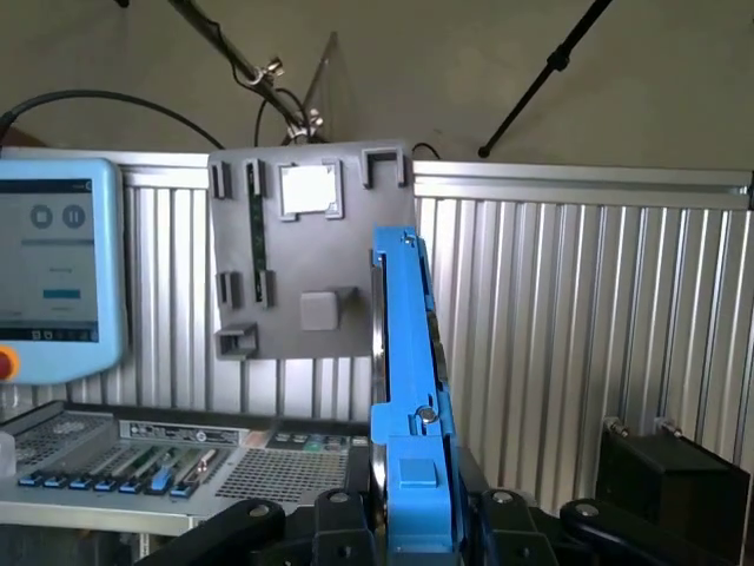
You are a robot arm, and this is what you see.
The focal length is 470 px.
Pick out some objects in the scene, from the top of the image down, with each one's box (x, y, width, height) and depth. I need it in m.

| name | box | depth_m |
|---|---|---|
| black tripod leg | [478, 0, 135, 158] | 0.808 |
| gray square block | [209, 142, 206, 218] | 0.469 |
| light blue tablet | [0, 159, 126, 225] | 0.462 |
| black box | [596, 432, 153, 132] | 0.380 |

